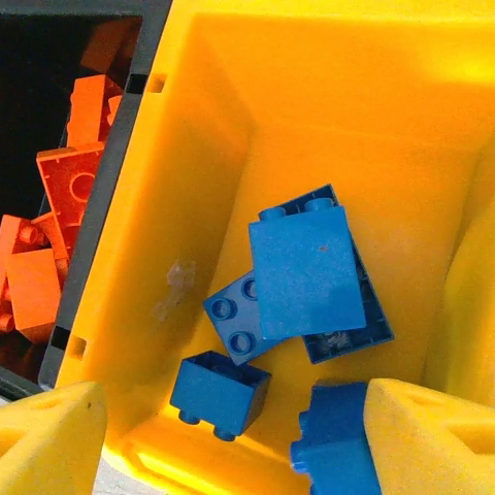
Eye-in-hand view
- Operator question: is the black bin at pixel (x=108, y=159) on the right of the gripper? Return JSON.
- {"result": false}
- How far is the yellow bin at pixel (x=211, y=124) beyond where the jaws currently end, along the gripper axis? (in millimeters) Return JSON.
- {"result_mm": 91}
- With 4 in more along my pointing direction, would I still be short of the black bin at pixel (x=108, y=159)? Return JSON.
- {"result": false}
